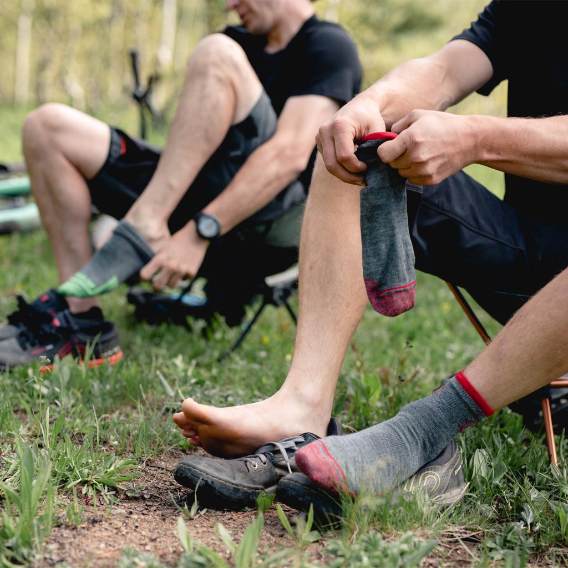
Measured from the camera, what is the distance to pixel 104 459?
156 cm

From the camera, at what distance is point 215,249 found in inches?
110

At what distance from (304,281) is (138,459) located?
66 cm

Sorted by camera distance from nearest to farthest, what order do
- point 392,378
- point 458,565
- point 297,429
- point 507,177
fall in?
1. point 458,565
2. point 297,429
3. point 507,177
4. point 392,378

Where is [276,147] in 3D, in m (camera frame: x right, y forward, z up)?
(-0.03, 2.60, 0.56)

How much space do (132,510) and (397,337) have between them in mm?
2168

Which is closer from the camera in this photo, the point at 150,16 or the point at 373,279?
the point at 373,279

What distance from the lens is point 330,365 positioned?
5.45ft

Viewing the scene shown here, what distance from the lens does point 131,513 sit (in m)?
1.41

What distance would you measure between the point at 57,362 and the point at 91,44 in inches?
1131

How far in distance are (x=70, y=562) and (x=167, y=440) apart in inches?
24.8

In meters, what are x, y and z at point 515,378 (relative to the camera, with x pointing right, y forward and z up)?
(0.51, 1.40, -0.21)

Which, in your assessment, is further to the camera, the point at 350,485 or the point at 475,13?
the point at 475,13

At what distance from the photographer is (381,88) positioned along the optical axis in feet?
5.73

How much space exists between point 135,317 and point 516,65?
2126 mm

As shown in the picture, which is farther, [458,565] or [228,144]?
[228,144]

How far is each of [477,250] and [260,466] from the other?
31.7 inches

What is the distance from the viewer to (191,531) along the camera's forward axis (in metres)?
1.32

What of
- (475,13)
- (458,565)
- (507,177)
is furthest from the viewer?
(475,13)

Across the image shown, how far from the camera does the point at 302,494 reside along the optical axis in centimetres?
131

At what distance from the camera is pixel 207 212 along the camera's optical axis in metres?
2.53

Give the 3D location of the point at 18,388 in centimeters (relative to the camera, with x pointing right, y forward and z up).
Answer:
(-87, 208, -34)

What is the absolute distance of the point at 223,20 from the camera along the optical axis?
32.0ft
